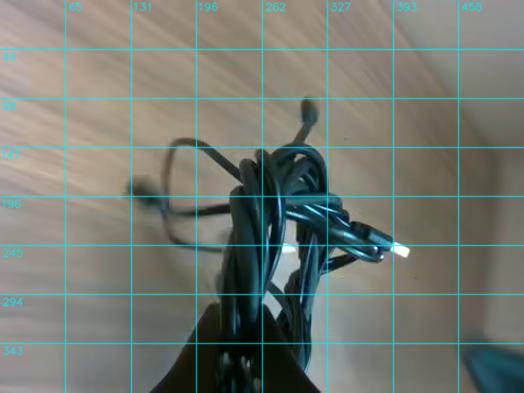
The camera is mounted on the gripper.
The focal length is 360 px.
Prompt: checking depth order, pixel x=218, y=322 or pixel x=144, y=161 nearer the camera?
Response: pixel x=218, y=322

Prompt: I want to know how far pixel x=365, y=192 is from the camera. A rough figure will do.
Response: 19 inches

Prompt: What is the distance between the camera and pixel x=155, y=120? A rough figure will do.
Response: 11 inches

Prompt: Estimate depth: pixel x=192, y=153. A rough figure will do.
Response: 12 inches

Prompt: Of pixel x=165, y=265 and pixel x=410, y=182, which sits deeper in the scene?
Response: pixel x=410, y=182

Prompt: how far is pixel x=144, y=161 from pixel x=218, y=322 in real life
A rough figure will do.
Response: 8 inches

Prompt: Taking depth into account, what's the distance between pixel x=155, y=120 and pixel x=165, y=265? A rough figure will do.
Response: 5 inches

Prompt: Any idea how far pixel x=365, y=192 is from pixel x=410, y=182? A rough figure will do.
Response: 5 inches

